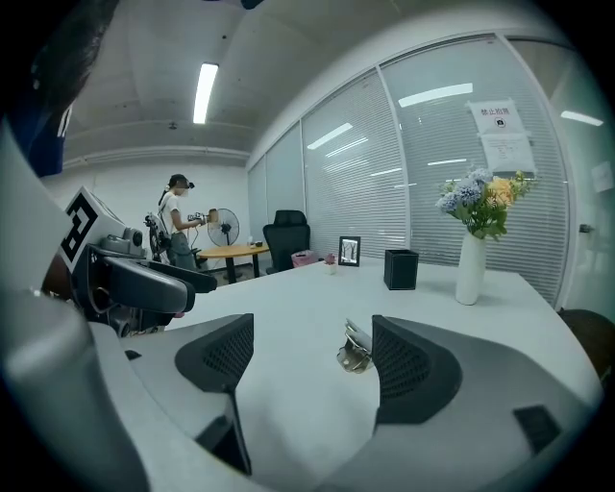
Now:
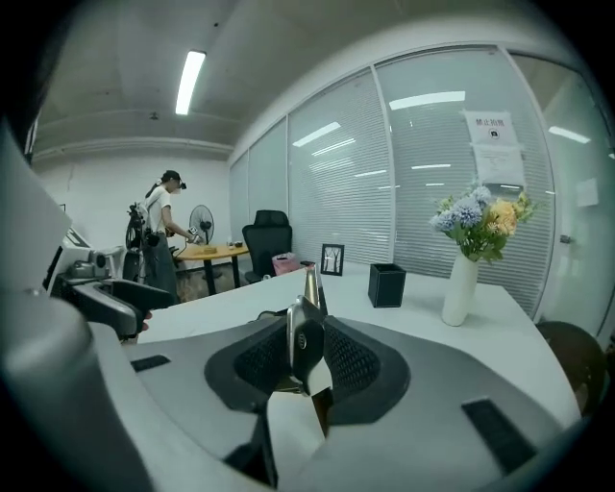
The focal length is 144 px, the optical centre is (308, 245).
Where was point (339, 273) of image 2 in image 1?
[356, 263]
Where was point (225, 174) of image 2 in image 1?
[243, 178]
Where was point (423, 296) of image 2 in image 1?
[437, 280]
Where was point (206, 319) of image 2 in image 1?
[233, 299]
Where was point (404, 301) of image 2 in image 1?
[418, 284]
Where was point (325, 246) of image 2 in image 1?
[342, 239]
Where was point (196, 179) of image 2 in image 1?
[215, 184]
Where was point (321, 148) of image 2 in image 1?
[334, 149]
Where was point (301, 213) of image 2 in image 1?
[318, 212]
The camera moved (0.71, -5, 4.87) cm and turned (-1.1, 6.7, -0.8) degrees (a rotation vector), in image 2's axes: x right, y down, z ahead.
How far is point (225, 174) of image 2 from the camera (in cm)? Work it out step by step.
Same point in image 1: (243, 178)
Lens distortion: too large to triangulate
Depth by eye ≈ 292.0 cm
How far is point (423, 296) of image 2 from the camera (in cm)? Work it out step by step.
Same point in image 1: (437, 280)
Lens distortion: too large to triangulate
Depth by eye ≈ 42.2 cm
